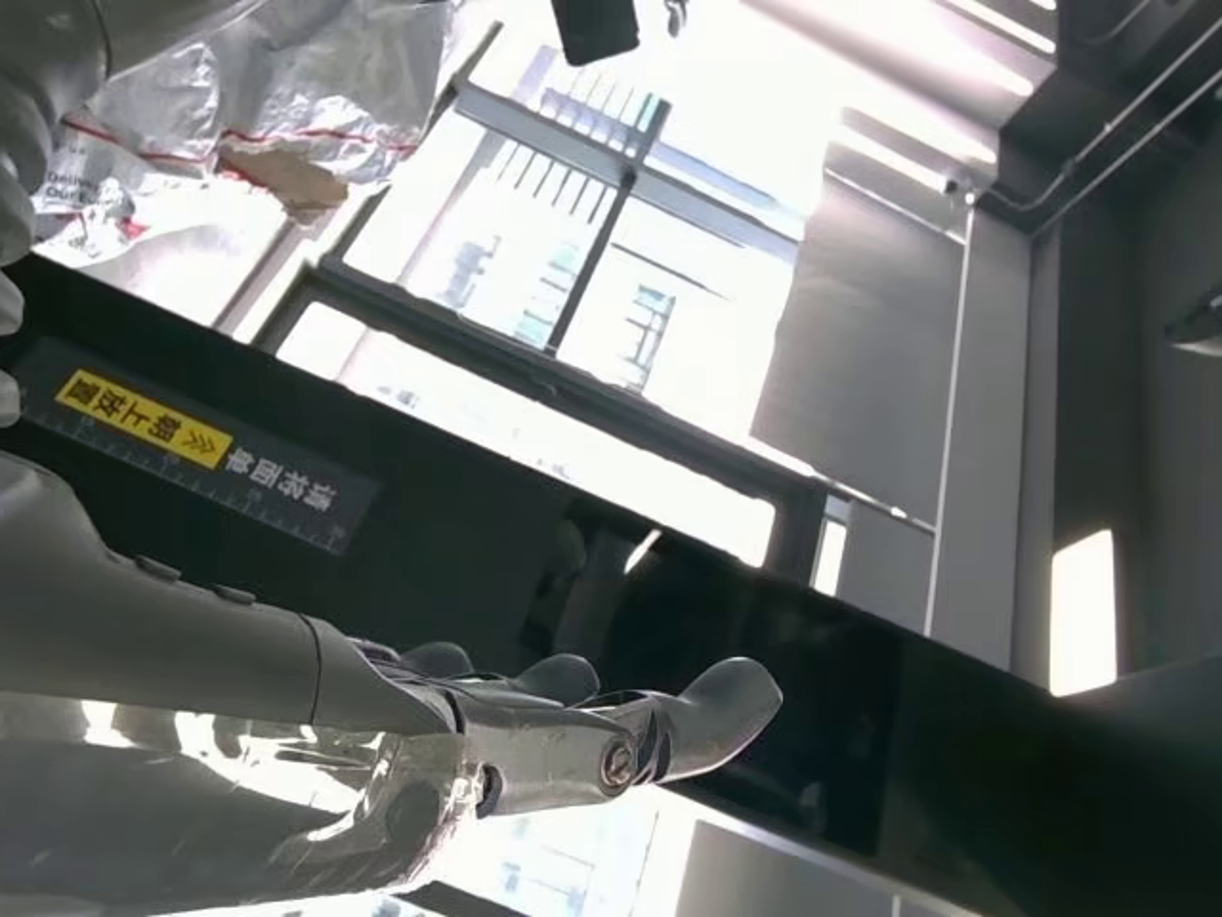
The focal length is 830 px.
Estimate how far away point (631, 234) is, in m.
3.540
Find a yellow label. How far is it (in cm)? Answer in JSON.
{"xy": [94, 396], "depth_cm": 42.2}
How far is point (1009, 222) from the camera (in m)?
4.105
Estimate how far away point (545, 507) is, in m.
0.467
